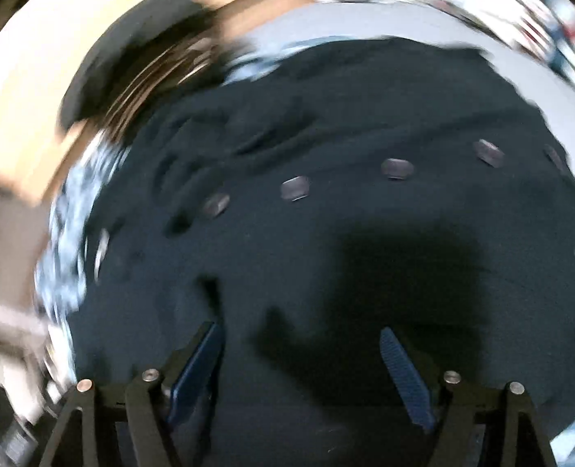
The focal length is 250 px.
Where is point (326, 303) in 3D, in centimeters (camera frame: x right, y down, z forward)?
(2.1, 3.8, 13.0)

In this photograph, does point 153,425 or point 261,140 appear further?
point 261,140

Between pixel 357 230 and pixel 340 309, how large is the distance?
0.046 m

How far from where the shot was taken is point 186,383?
0.228 ft

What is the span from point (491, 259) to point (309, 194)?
0.396ft

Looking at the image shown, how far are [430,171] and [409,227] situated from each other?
43 millimetres

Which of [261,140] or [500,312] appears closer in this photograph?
[500,312]

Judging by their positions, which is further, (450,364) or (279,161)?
(279,161)

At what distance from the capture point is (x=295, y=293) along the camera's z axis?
0.460 ft

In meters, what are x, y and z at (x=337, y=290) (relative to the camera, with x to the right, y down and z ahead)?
(0.027, 0.031, 0.131)

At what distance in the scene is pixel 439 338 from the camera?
0.098 meters

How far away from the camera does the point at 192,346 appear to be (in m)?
0.088

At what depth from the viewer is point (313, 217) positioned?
6.20 inches

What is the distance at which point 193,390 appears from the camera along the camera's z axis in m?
0.072

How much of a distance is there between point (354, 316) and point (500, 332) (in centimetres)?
8.1

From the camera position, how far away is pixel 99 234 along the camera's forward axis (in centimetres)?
27.8

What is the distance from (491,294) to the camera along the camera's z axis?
0.095 m

